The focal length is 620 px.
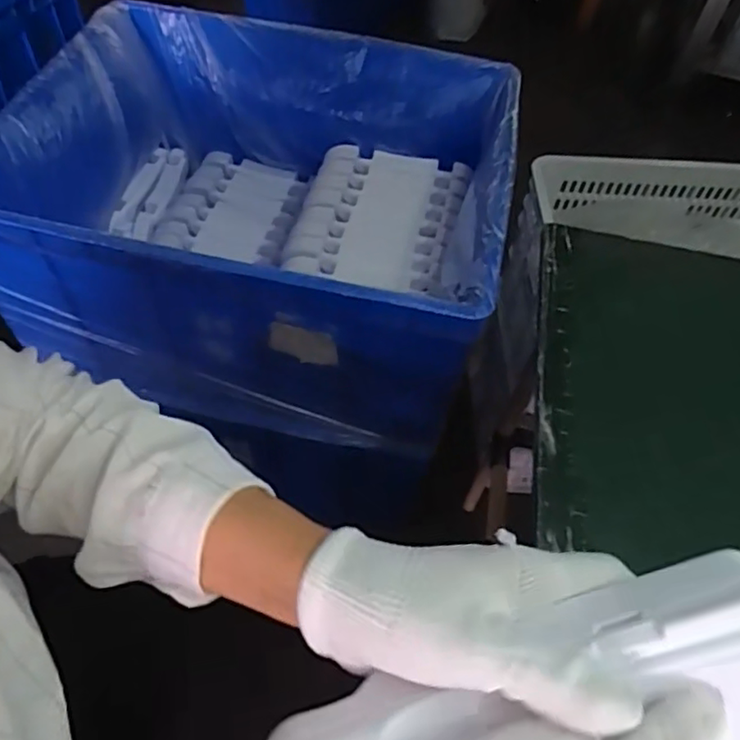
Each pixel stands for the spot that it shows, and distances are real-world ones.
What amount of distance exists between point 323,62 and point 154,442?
3.001 ft

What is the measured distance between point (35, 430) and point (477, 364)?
1.27m

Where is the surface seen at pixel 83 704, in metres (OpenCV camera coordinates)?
(-0.165, 0.191, 0.366)

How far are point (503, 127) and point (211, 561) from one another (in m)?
0.82

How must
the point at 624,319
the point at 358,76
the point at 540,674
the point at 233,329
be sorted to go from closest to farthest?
the point at 540,674 → the point at 624,319 → the point at 233,329 → the point at 358,76

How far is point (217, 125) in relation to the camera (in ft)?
3.85

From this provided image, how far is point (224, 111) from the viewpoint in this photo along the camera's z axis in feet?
3.74

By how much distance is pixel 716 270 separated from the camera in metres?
0.72

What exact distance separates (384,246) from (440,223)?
11.5 cm

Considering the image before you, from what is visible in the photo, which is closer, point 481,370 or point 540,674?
point 540,674

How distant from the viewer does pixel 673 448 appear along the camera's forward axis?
24.67 inches

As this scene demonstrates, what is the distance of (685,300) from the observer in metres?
0.71

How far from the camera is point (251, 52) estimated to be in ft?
3.41

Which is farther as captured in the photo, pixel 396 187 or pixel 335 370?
pixel 396 187

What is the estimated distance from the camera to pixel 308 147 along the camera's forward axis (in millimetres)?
1099

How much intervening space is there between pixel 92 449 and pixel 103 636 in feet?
0.47

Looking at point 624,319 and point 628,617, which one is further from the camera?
point 624,319

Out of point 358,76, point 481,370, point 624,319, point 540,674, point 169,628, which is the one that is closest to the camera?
point 540,674

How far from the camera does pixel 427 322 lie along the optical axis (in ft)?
2.34

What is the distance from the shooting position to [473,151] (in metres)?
1.06

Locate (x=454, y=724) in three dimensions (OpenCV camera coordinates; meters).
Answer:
(0.030, 0.127, 0.237)

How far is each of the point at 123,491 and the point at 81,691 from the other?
6.07 inches

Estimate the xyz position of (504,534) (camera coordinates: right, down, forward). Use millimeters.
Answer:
(55, 67, 262)
